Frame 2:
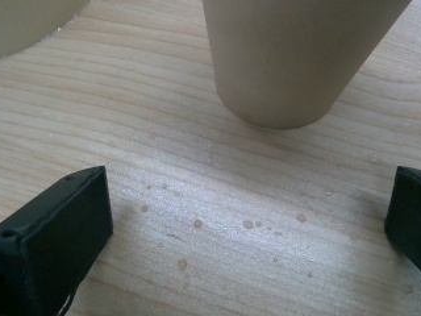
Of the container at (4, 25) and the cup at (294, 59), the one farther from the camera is the container.
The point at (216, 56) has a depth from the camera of 9.8 centimetres.
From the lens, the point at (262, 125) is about 11.3 centimetres away.
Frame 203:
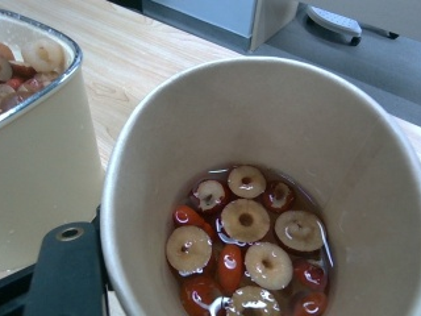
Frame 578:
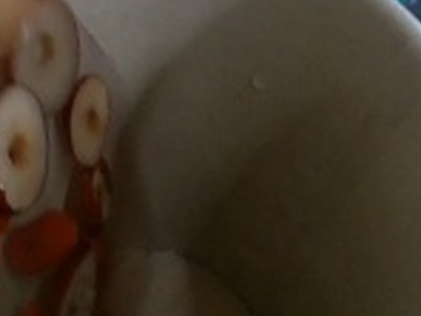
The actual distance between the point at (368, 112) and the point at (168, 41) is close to 4.0 centimetres.
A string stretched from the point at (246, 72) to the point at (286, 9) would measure 1.9 centimetres.
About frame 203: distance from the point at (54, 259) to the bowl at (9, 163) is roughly 12.1 centimetres
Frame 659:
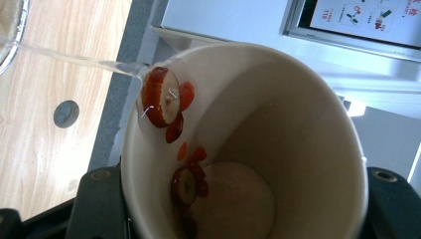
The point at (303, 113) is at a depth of 9.1 centimetres.
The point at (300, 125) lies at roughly 9.4 centimetres from the camera.
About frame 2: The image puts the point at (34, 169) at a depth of 11.0 centimetres.
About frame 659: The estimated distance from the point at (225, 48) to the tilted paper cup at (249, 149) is 7.7 centimetres.
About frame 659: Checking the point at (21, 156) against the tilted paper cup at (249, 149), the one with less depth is the tilted paper cup at (249, 149).
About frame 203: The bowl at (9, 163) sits 15.6 centimetres from the camera.
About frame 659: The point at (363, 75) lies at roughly 136.2 centimetres from the camera.
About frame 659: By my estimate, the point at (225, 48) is 9.0 centimetres from the camera.
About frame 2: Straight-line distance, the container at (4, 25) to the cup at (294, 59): 12.7 centimetres.
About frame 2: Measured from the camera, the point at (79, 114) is 12.0 centimetres away.
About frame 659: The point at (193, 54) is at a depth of 8.7 centimetres.
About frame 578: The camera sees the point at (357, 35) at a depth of 9.9 centimetres.
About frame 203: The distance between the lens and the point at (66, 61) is 19.1 centimetres.
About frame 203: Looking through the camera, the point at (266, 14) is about 153.0 centimetres away.
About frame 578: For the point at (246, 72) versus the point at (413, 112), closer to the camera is the point at (413, 112).
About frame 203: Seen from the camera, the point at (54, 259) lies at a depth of 6.2 centimetres.
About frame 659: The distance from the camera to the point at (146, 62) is 162.7 centimetres.
